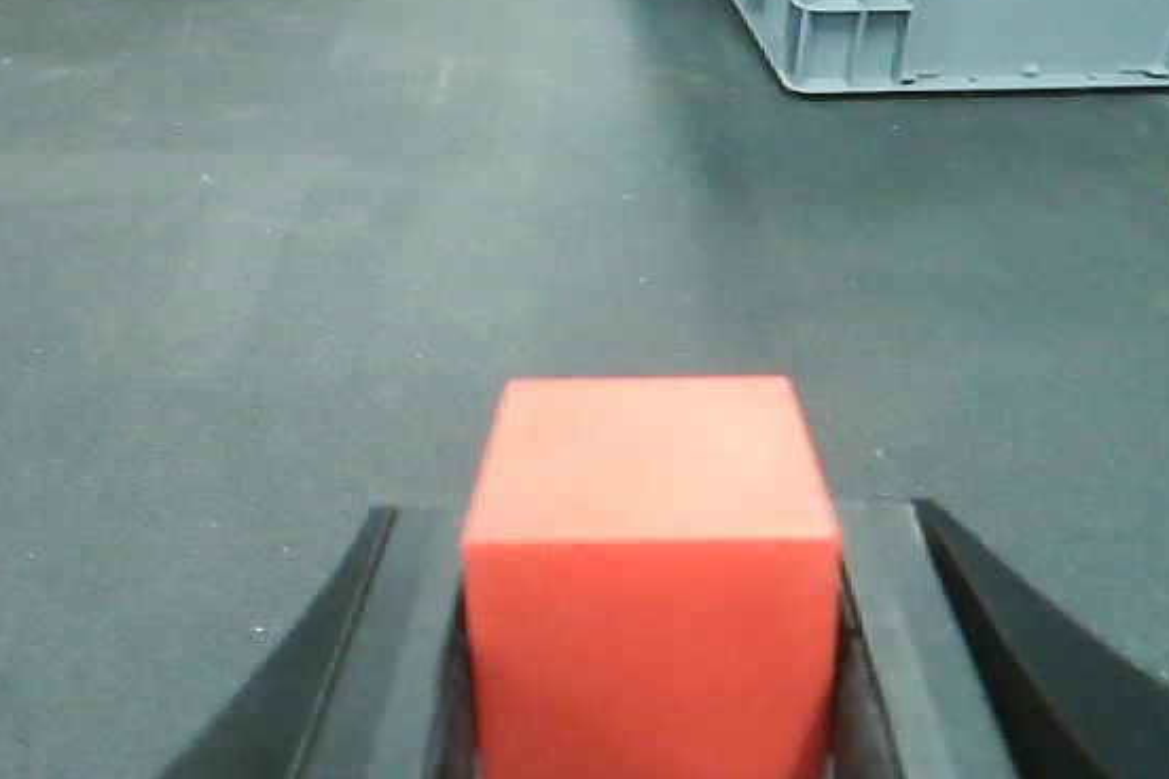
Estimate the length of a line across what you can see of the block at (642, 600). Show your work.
True size ≈ 3.4 cm
Edge pixels: (467, 603), (838, 598)
Size in pixels = √((838 − 467)² + (603 − 598)²) = 371 px
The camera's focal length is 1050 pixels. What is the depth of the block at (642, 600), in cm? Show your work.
Distance = focal length × true size / size in pixels = 1050 × 3.4 / 371 = 9.6 cm
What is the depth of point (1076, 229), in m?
0.681
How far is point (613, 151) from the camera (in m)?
0.759
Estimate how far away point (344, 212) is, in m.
0.670
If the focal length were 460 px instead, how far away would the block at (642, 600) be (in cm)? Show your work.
Distance = focal length × true size / size in pixels = 460 × 3.4 / 371 = 4.2 cm
